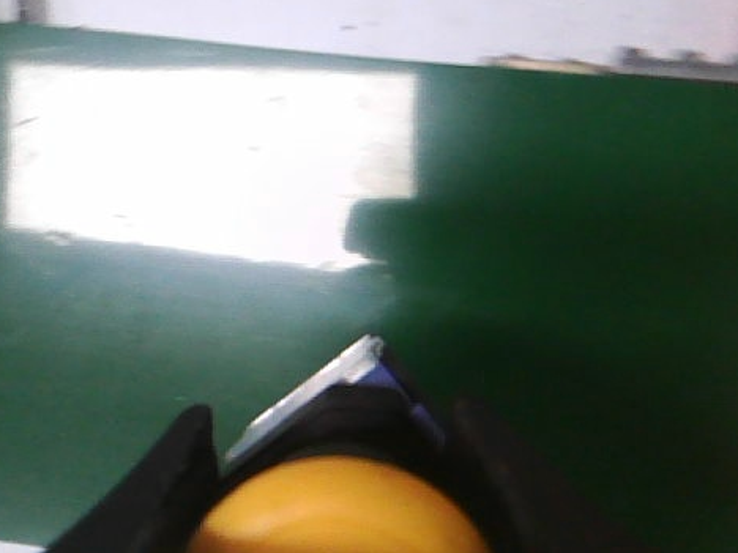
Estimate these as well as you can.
whether point [382, 158] is farther from the viewer than point [112, 541]
yes
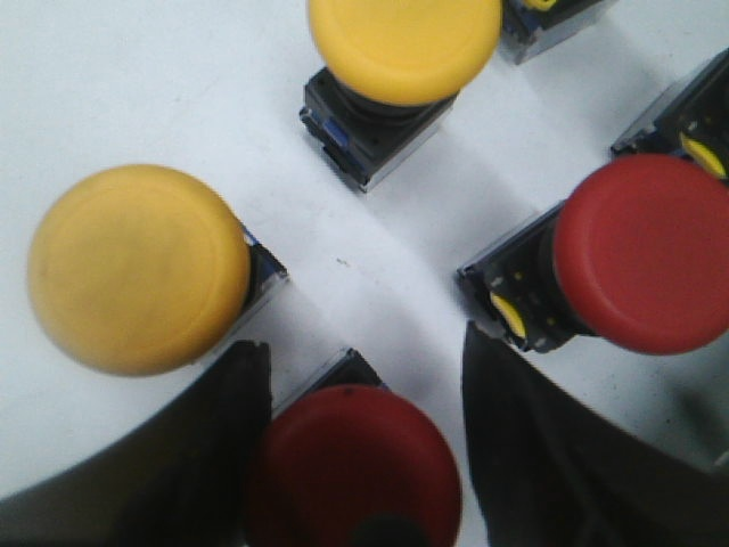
whether point [232, 361] is farther from the viewer than point [702, 440]
no
